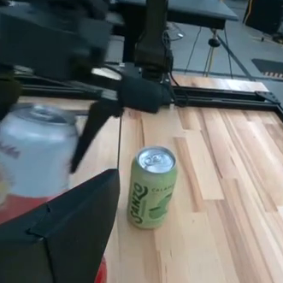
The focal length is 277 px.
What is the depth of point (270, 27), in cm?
469.2
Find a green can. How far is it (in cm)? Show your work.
Location: (151, 187)
Endpoints: (129, 185), (173, 189)
Apparent span = sqrt((173 - 129)^2 + (189 - 185)^2) = 44 px
Real span ≈ 6.2 cm
Distance from the camera = focal length * real span / apparent span = 277 * 6.2 / 44 = 39.0 cm
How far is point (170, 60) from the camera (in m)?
0.66
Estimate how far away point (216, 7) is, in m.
1.13
